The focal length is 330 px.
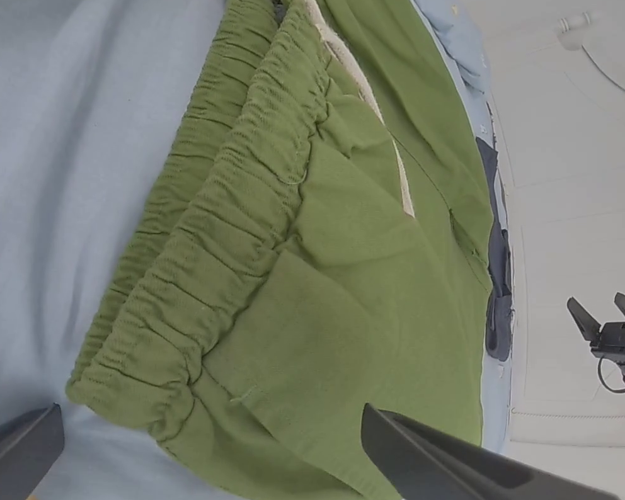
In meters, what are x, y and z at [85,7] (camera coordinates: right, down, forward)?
(-0.070, -0.084, 0.076)

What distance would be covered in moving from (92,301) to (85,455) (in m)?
0.046

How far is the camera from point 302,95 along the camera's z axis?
0.367 feet

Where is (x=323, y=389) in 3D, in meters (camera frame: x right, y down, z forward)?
(0.005, 0.048, 0.110)

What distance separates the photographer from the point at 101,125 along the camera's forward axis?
0.082m

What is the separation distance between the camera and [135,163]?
91 millimetres

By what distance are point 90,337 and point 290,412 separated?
6.9 cm

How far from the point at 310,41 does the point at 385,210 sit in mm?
72

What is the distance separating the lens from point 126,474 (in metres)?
0.076

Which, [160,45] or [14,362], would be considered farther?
[160,45]

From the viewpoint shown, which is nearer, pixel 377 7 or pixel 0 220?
pixel 0 220

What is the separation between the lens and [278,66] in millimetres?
107

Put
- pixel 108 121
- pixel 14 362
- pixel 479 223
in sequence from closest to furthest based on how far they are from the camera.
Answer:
pixel 14 362 → pixel 108 121 → pixel 479 223

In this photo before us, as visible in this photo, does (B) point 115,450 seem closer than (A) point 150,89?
Yes

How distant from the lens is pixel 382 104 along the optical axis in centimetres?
20.7

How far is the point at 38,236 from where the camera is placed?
0.065 meters

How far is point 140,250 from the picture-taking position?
0.286 feet

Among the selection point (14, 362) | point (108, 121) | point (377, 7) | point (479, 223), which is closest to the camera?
point (14, 362)

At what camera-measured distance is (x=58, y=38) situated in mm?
69

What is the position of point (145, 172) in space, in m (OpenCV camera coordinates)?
(-0.052, -0.026, 0.094)

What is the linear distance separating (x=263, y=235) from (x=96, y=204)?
0.166 ft

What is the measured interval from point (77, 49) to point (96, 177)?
0.044 m

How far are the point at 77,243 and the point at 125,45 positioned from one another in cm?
7.3
